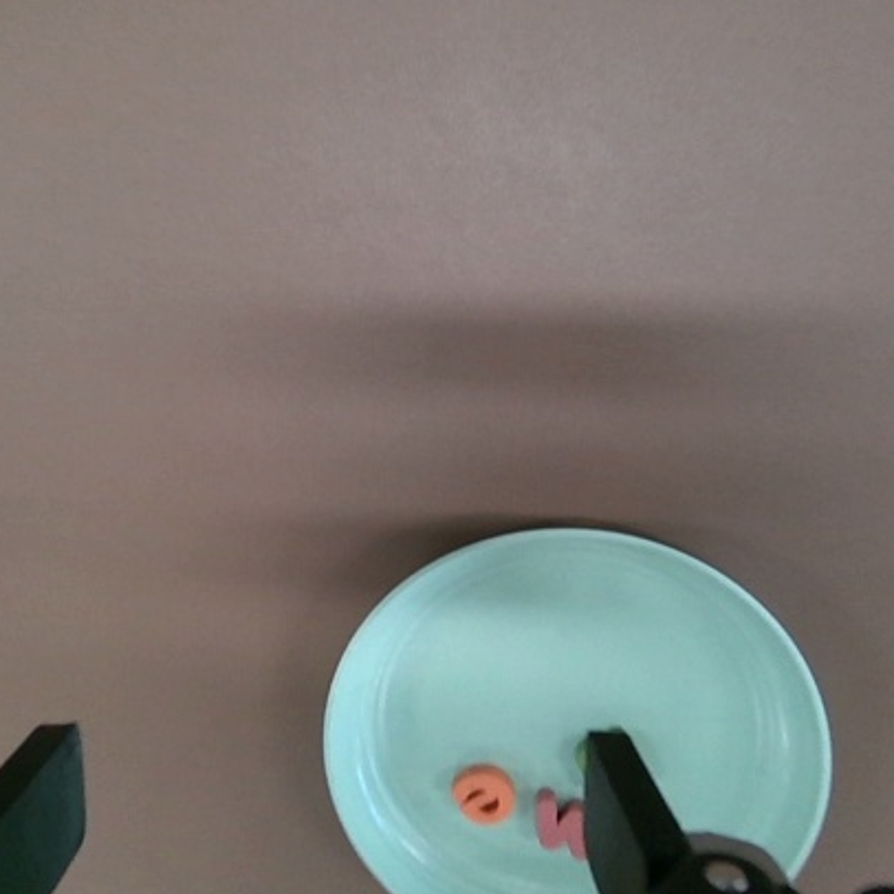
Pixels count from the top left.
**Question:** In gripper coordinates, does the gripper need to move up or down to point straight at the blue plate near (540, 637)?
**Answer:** Down.

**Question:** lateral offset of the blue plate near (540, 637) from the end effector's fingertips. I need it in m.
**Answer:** 0.071 metres right.

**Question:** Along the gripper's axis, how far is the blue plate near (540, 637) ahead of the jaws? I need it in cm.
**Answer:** Roughly 18.1 centimetres.

